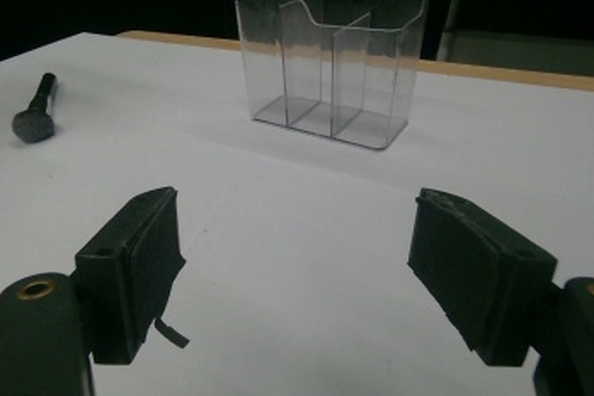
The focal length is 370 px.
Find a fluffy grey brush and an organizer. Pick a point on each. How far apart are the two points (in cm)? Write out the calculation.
Fluffy grey brush: pixel (33, 123), depth: about 33.2 cm
Organizer: pixel (331, 50), depth: about 24.7 cm
Offset in the image plane: about 25.6 cm
Depth offset = 33.2 - 24.7 = 8.5 cm
Total distance = sqrt(offset in the image plane^2 + depth offset^2) = sqrt(25.6^2 + 8.5^2) = 27.0 cm
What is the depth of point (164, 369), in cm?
16.0
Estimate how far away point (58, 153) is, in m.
0.317
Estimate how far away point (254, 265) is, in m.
0.200
